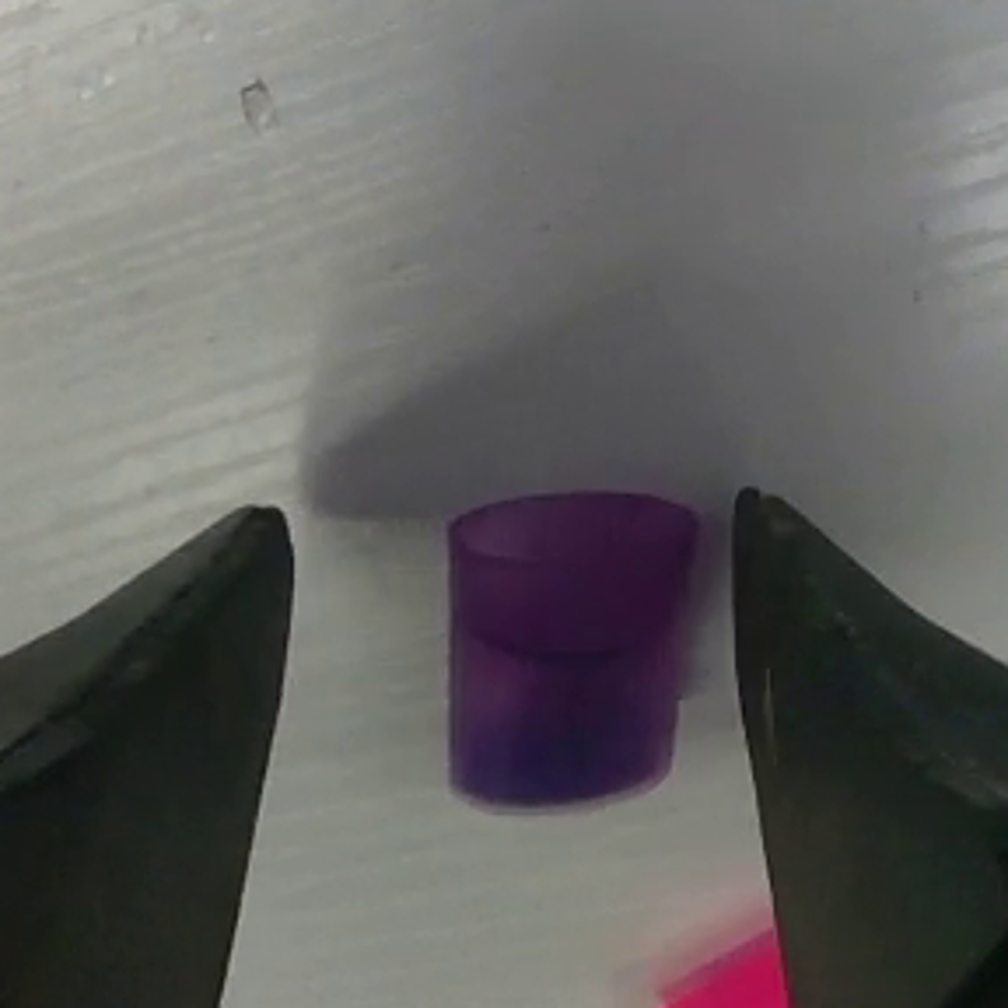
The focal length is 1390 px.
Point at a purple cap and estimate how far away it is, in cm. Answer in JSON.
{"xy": [575, 642], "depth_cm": 13.7}
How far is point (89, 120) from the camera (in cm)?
14.1
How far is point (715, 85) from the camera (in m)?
0.133
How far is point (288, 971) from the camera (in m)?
0.186
